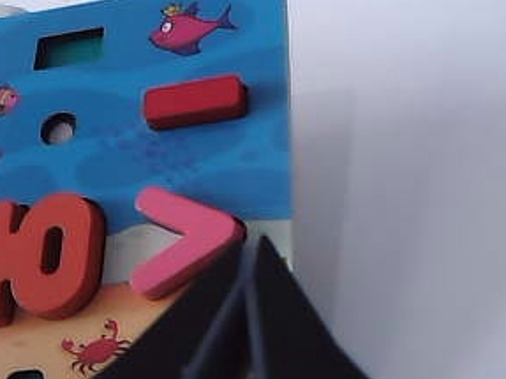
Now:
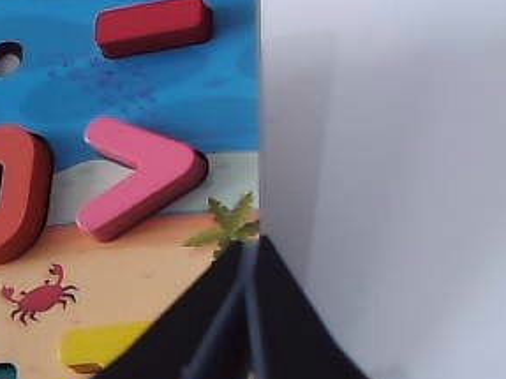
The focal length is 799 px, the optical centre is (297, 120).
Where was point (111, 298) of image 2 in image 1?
hidden
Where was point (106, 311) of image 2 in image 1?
hidden
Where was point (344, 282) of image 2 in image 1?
[366, 336]
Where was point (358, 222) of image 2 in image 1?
[378, 279]
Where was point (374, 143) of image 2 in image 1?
[391, 203]
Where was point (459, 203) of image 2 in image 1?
[469, 262]
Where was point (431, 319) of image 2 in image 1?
[444, 372]
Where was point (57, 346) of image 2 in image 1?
out of view
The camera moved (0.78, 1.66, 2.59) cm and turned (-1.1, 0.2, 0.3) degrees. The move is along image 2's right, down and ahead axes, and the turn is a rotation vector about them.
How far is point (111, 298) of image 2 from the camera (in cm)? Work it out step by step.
In image 1: hidden, so can't triangulate
Depth by eye ≈ 19.6 cm
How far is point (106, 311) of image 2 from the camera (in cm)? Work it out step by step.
In image 1: hidden, so can't triangulate
Depth by eye ≈ 19.5 cm
